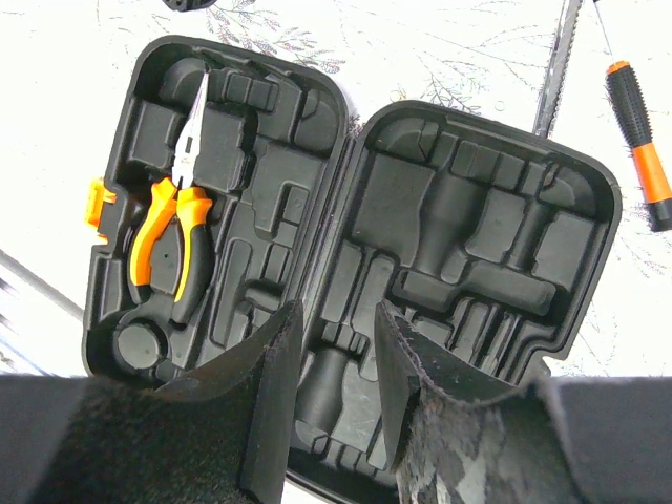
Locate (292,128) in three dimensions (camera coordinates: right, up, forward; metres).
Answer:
(-0.030, 0.081, 0.260)

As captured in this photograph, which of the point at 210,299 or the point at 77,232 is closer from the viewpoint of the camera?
the point at 210,299

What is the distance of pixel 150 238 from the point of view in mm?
281

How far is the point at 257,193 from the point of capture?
25.2cm

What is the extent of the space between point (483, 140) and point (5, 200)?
1.202 feet

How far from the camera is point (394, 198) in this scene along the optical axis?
0.806 ft

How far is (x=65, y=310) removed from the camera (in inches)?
13.14

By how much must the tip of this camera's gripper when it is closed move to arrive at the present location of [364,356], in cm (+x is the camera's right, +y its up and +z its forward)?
(1.6, -4.4, 10.9)

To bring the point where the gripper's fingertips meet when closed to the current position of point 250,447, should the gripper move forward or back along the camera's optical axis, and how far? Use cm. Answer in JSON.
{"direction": "back", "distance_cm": 8.4}

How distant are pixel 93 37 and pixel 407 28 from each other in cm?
22.2

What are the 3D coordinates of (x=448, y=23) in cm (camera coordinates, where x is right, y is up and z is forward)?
(6.4, 13.7, 23.9)

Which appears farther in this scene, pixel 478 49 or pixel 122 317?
pixel 122 317

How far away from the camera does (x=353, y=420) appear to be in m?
0.274

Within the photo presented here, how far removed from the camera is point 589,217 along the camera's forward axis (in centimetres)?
21.9

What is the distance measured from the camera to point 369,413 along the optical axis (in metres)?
0.270

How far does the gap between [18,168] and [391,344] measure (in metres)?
0.360

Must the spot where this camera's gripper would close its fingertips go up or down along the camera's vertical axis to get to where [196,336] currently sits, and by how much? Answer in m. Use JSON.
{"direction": "down", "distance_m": 0.038}

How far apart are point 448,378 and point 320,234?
17.3 cm

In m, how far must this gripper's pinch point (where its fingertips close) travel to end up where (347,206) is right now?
0.102

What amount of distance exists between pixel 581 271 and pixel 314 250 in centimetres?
14.7

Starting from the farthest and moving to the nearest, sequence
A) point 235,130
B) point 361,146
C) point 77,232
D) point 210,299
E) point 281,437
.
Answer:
point 77,232, point 210,299, point 235,130, point 361,146, point 281,437

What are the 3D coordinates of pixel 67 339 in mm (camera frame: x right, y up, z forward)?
(-226, -69, 338)

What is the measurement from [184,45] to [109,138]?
10.2 cm

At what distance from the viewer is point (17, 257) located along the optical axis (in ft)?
1.102

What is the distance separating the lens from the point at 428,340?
0.102 metres

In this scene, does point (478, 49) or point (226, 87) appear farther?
point (226, 87)

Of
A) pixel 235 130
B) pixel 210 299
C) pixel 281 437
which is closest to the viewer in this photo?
pixel 281 437
